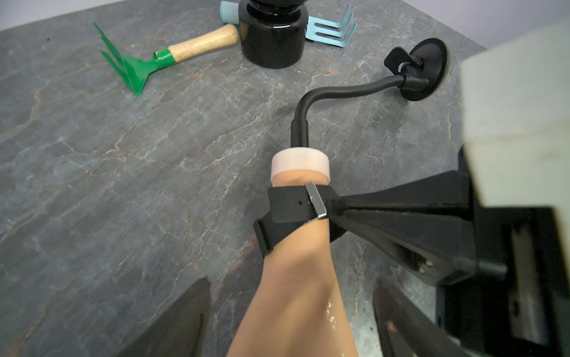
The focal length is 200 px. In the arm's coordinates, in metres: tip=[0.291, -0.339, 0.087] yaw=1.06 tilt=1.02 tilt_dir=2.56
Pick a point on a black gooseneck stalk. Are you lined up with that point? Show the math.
Black gooseneck stalk: at (418, 78)
Where the gripper would land, going straight down: (278, 296)
Gap right in the picture ≈ 0.163 m
Gap up in the picture ≈ 0.213 m
Picture right, in the arm's axes = (cos(yaw), sin(yaw)) = (cos(1.06), sin(1.06)) = (0.489, 0.872)
Picture up, in the arm's axes = (-sin(yaw), cos(yaw)) = (-0.872, 0.489)
Move = gap right × picture right + gap up × picture up = 0.163 × (0.489, 0.872) + 0.213 × (-0.872, 0.489) = (-0.106, 0.246) m
New position = tip + move = (0.291, -0.339) + (-0.106, 0.246) = (0.185, -0.093) m
Length of the move = √((-0.106)² + 0.246²) = 0.268 m
Lined up (within 0.02 m)? 0.268 ≥ 0.02, so no
